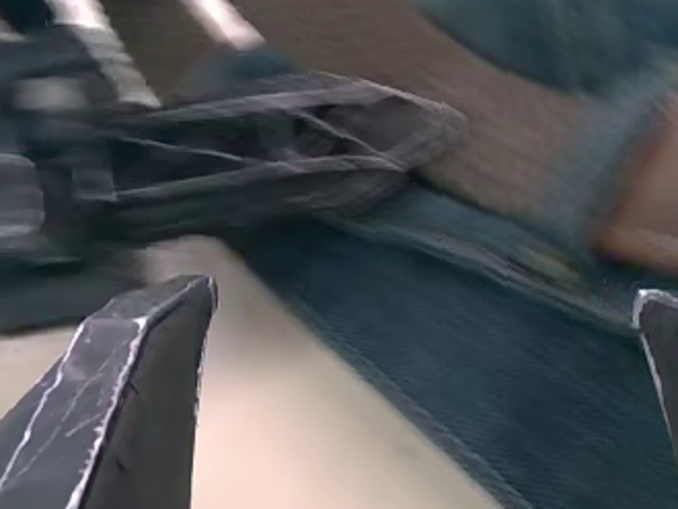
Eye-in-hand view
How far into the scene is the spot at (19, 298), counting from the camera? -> 6.3 inches.
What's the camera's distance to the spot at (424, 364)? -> 6.0 inches.
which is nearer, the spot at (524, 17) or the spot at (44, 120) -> The spot at (44, 120).
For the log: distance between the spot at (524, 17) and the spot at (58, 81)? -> 4.1 inches.
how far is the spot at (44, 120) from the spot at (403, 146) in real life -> 2.8 inches.
